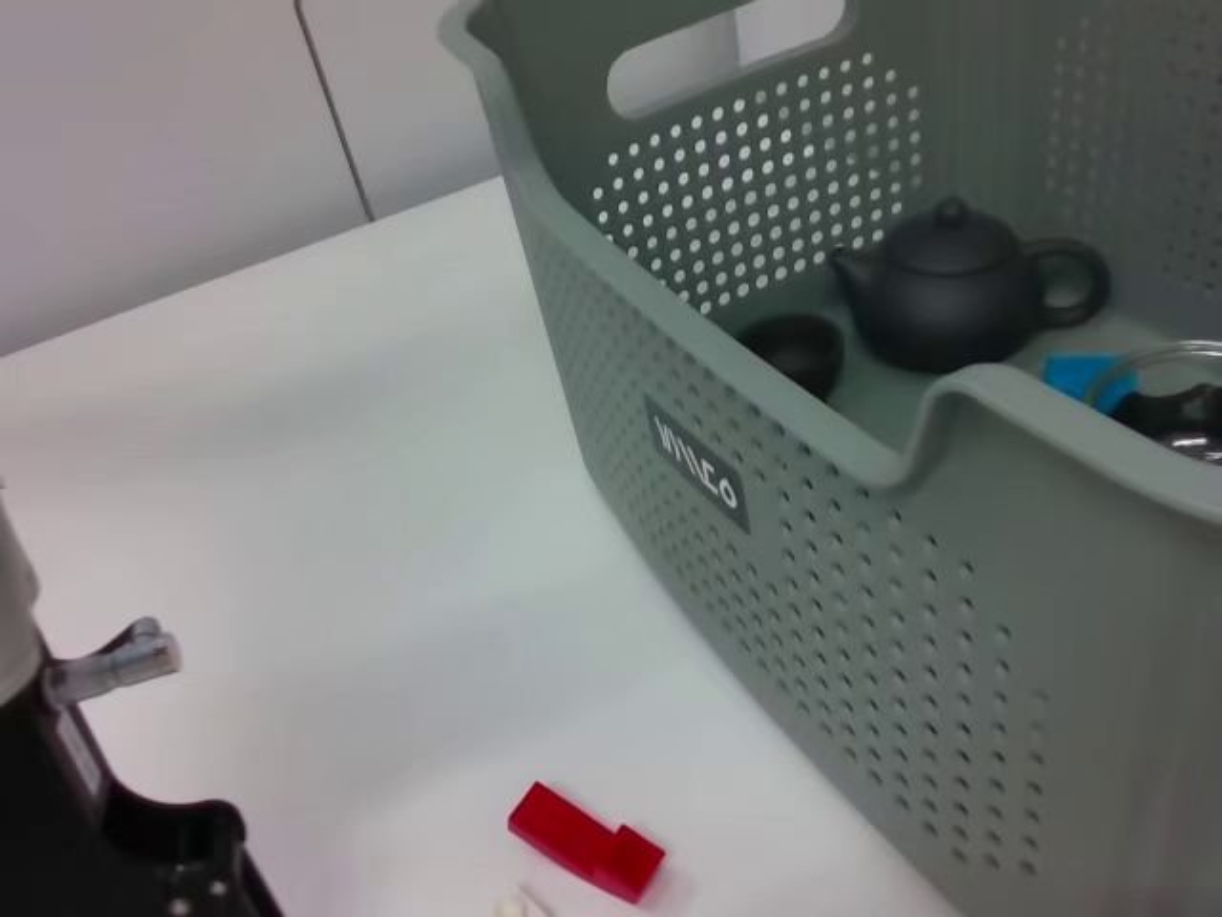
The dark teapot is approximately 9 centimeters in width.
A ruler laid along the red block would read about 5 centimeters.
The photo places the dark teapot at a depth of 48 centimeters.
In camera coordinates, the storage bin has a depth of 23 centimeters.
